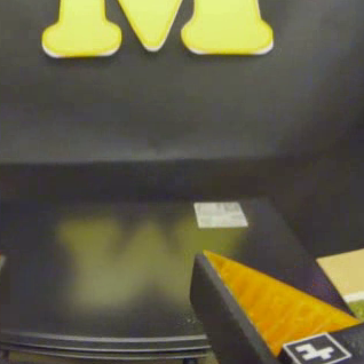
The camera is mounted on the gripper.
The distance from the camera to point x=247, y=12 is 0.51 meters.
Point x=292, y=36 and point x=165, y=87 sit about 0.23 meters from each other.
Out of point x=196, y=151 and point x=284, y=298, closest to the camera is point x=284, y=298.
The distance from the camera to point x=292, y=36 comes out to 0.53 meters.
Point x=2, y=130 is at a depth of 0.50 meters.
The range from the camera to point x=165, y=87 is 0.53 meters.
